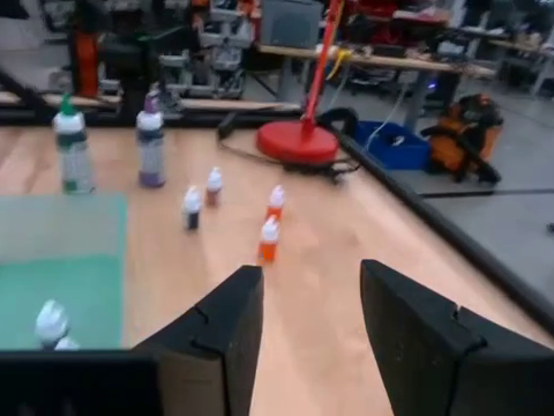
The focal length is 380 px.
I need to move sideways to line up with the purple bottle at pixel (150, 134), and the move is 6.6 inches left.
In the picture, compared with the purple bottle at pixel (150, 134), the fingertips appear lower.
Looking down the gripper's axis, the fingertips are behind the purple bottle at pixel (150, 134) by 14.6 inches.
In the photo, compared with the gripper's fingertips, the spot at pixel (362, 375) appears lower.
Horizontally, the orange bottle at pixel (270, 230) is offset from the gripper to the left.
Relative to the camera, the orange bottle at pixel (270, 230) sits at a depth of 15.1 inches.
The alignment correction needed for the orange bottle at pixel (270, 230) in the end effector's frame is 0.7 inches left and 3.9 inches down.
